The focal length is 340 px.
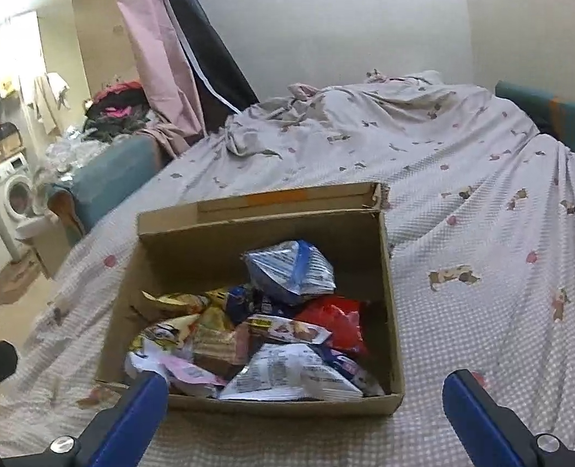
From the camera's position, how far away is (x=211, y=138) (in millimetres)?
1225

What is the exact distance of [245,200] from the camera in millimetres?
532

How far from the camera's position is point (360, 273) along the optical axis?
1.276 ft

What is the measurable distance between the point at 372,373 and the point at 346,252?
135 millimetres

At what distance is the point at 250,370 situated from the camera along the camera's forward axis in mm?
259

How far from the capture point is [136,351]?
0.278 meters

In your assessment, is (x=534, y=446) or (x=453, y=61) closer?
(x=534, y=446)

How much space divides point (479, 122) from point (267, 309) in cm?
95.4

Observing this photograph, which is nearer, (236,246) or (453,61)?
(236,246)

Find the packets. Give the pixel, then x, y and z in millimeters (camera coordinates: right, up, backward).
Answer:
[275,330], at (-11, -87, -294)

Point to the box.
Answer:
(387,309)

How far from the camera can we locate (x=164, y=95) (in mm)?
1023

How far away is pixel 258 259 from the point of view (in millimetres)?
306

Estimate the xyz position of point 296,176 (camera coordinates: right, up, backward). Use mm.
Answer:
(21, 144, -833)

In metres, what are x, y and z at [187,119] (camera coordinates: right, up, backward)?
(-0.360, 0.419, -1.126)

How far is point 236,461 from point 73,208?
53.2 cm

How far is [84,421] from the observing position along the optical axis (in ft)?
0.949

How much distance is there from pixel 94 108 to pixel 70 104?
2335mm

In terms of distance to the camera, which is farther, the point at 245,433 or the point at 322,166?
the point at 322,166
